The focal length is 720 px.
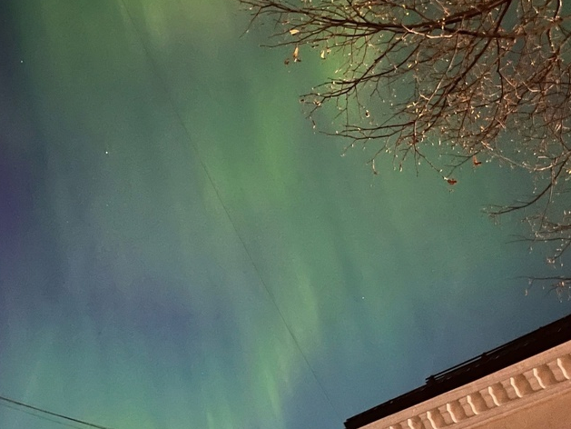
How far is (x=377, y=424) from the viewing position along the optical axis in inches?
513

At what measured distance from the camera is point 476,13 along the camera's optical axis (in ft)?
16.2

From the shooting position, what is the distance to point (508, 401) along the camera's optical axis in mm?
11568

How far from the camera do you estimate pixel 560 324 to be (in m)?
11.2

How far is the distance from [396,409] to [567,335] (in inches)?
135

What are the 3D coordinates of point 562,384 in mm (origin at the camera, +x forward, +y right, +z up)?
(10997, 4148, -2561)

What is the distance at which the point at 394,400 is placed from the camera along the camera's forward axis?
12969 millimetres

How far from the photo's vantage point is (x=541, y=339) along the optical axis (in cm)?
1126

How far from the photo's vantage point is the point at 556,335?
11.0m

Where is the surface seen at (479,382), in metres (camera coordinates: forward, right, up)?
(11.71, 3.12, -2.70)

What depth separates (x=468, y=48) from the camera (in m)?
5.42

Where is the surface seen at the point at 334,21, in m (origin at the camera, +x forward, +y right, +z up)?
(5.14, 0.34, 1.35)

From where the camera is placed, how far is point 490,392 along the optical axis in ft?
38.1
